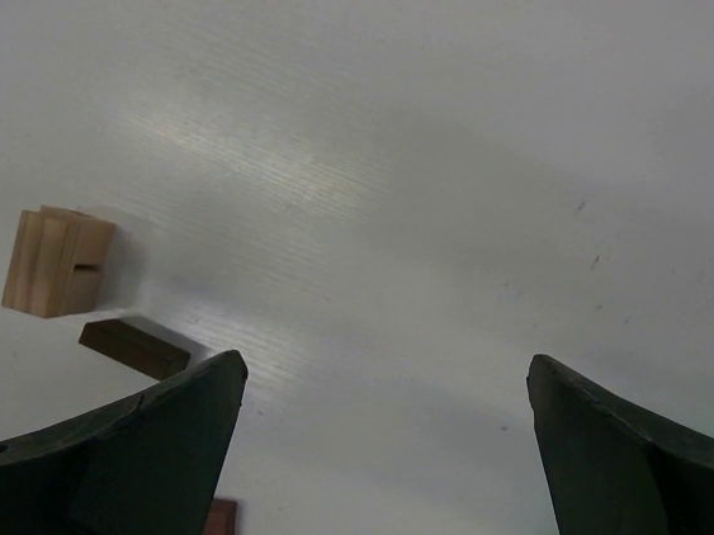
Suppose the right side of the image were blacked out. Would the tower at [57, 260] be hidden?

no

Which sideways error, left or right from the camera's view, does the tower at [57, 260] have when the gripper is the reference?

left

